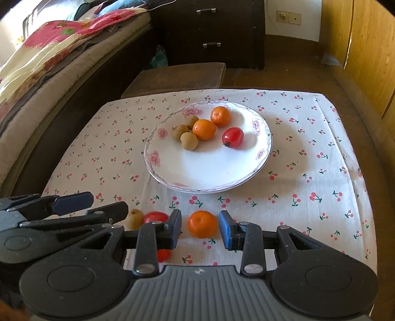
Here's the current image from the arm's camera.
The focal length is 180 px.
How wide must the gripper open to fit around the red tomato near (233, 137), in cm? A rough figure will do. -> 3 centimeters
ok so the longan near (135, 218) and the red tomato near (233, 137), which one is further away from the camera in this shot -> the red tomato
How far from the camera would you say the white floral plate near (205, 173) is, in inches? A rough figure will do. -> 10 inches
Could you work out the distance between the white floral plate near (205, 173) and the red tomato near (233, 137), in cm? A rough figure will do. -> 6 centimeters
